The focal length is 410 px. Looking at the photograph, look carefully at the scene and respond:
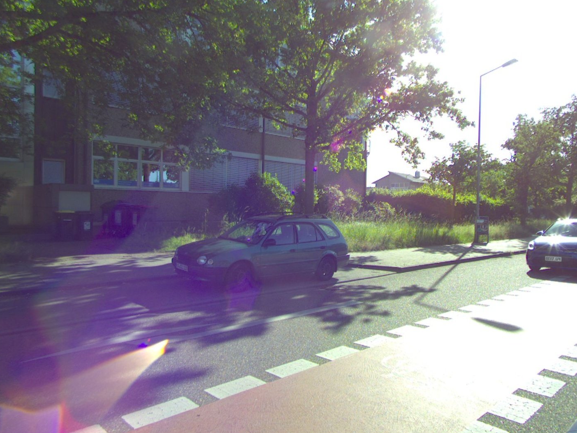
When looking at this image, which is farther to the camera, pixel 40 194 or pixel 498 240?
pixel 498 240

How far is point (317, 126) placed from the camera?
1569 centimetres

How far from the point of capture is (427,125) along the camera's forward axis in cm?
1668

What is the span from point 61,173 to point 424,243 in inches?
644

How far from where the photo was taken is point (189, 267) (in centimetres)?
760

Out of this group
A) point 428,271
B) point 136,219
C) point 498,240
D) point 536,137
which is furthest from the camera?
point 536,137

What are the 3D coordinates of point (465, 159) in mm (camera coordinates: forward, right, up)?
(23622, 9962, 3110)

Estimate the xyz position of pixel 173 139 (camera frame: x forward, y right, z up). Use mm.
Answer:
(8829, -2524, 1630)

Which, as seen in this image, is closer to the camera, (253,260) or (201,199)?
(253,260)

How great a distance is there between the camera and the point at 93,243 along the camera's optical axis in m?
13.2

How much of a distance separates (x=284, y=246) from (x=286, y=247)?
0.19 feet

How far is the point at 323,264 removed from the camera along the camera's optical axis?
9365mm

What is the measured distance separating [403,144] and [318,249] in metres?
11.9

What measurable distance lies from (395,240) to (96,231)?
12496 millimetres

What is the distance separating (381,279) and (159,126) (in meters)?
6.76

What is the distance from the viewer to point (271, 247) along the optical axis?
8.20m

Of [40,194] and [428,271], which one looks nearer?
[428,271]

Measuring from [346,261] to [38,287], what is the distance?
767 cm

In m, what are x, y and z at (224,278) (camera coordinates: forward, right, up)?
(7.76, -1.23, -1.13)

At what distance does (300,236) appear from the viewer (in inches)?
389

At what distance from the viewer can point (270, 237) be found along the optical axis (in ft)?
31.4

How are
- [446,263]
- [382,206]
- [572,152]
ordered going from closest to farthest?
[446,263] → [382,206] → [572,152]

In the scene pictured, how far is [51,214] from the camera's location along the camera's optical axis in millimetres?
14137
